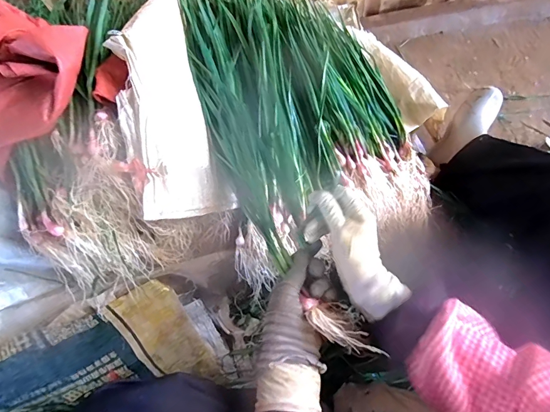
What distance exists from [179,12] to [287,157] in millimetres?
312

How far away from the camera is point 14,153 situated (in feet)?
1.617

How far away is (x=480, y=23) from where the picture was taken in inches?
41.29

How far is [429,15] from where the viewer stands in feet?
3.531

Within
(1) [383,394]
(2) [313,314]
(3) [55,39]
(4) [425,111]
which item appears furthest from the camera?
(4) [425,111]

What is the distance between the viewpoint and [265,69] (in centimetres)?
60.1

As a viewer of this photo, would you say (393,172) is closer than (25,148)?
No

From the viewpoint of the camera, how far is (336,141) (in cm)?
59.4

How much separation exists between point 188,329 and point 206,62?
1.421 feet

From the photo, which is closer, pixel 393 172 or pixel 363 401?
pixel 363 401

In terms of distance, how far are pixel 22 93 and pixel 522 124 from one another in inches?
42.27

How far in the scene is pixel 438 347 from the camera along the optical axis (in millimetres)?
339

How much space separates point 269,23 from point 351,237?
1.434 feet

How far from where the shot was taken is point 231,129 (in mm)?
561

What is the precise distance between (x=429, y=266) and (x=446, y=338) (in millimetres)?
281

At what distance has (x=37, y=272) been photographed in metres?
0.575

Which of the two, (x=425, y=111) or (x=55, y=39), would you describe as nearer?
(x=55, y=39)

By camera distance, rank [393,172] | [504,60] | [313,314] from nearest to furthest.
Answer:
[313,314], [393,172], [504,60]

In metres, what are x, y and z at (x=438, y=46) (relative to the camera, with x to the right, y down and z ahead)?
(0.496, -0.486, 1.030)

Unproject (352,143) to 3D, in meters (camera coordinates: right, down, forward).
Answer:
(0.132, -0.105, 0.584)

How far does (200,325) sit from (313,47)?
52.7cm

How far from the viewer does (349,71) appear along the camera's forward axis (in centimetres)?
67.3

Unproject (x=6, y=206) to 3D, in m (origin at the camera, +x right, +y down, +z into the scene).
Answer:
(-0.384, -0.002, 0.545)
